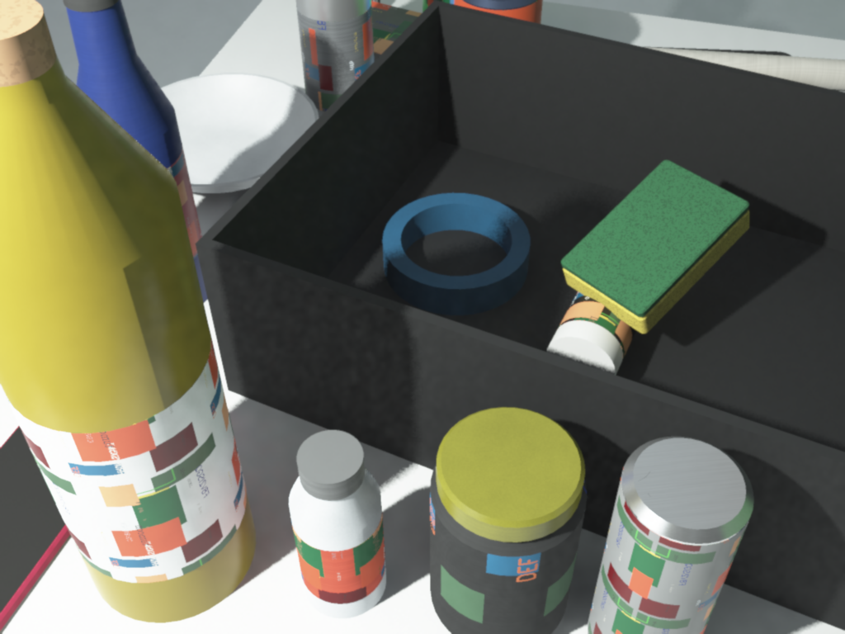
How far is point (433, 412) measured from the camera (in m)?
0.532

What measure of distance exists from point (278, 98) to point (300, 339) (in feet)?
1.083

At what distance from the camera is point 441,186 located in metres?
0.753

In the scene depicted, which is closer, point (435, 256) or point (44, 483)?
point (44, 483)

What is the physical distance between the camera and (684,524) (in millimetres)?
386

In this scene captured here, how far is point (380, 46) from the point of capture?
857 mm

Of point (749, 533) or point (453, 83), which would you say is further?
point (453, 83)

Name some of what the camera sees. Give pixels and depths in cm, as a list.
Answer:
- bowl (237, 126): 80.9 cm
- sponge (656, 244): 58.9 cm

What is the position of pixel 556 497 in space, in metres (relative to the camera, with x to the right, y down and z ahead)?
(0.057, 0.077, 0.419)

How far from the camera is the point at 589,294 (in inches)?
23.72

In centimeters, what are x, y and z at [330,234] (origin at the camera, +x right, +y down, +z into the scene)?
(-6.2, -5.6, 66.4)

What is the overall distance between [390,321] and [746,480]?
0.187 m

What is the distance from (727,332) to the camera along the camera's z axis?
2.105 feet

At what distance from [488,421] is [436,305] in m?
0.211

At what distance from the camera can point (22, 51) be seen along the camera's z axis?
31.0 cm

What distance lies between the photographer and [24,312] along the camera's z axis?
345 millimetres

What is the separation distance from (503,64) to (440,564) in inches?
15.78
